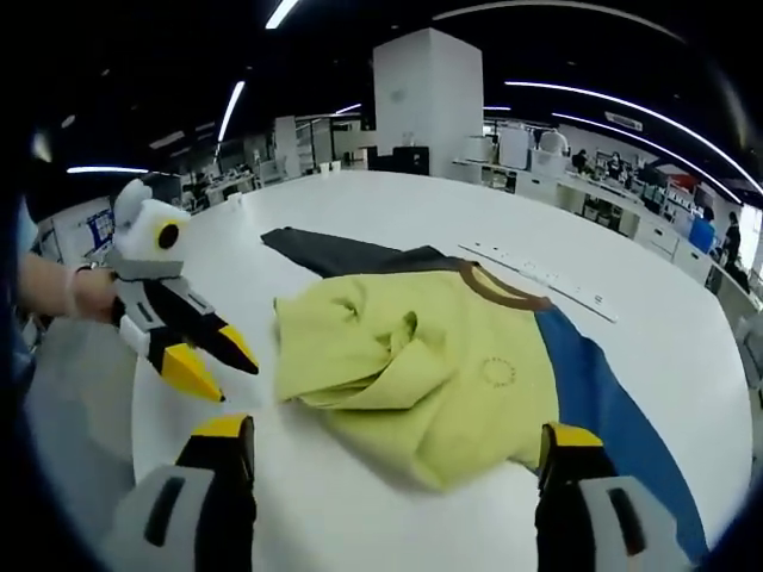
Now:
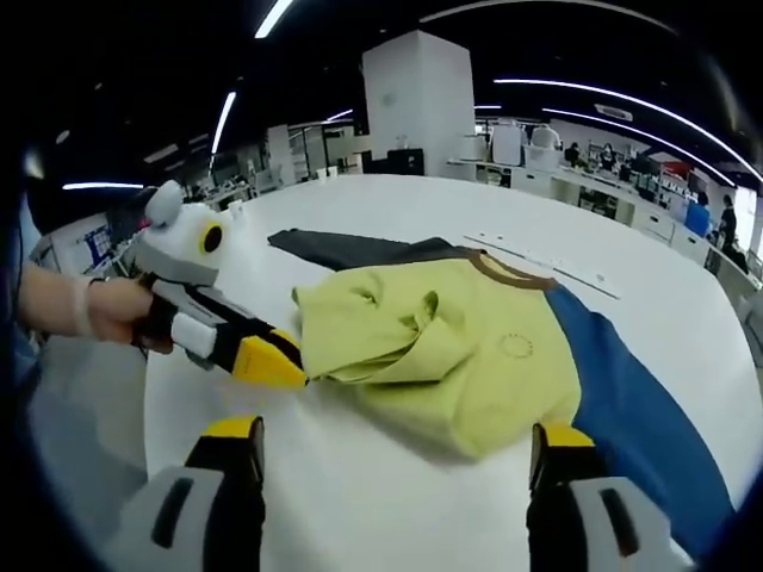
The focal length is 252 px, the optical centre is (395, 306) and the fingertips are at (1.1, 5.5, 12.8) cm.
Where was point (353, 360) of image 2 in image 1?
[325, 383]
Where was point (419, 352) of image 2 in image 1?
[390, 377]
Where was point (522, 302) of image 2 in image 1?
[510, 323]
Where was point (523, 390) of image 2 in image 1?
[498, 422]
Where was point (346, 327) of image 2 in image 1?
[322, 342]
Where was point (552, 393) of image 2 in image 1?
[529, 426]
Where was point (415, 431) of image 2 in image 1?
[383, 458]
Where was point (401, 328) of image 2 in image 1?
[376, 348]
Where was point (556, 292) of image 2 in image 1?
[547, 314]
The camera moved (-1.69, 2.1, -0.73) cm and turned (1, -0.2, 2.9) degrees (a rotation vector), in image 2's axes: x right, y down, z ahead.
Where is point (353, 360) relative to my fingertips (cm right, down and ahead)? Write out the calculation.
In image 1: (325, 383)
Lens distortion: too large to triangulate
Depth ≈ 17.0 cm
Right of the camera = (x − centre x) × depth ÷ focal length = (353 − 395) × 17.0 ÷ 252 = -2.8 cm
Down from the camera = (y − centre y) × depth ÷ focal length = (360 − 306) × 17.0 ÷ 252 = 3.6 cm
Offset = (right, down, depth) − fingertips = (-2.8, 3.6, 17.0) − (1.1, 5.5, 12.8) = (-3.9, -1.9, 4.2) cm
Between the fingers? no
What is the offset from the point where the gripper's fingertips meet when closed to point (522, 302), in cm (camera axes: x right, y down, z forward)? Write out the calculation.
In image 1: (510, 323)
Lens distortion: small
Without the rotation = (510, 323) rotated by (-1, 0.2, -2.9) degrees = (512, 322)
Disparity in y = 322 − 302 = 20 px
Pixels from centre = 322 − 306 = 16 px
Depth = (focal length × move down − pixels from centre × move ahead) ÷ disparity = (252 × 2.1 − 16 × (-0.73)) ÷ 20 = (529.2 − (-11.68)) ÷ 20 = 540.88 ÷ 20 = 27.0 cm
Right of the camera ≈ 15.0 cm
Down from the camera ≈ -0.6 cm
Offset = (right, down, depth) − fingertips = (15.0, -0.6, 27.0) − (1.1, 5.5, 12.8) = (13.9, -6.1, 14.2) cm
Between the fingers? no
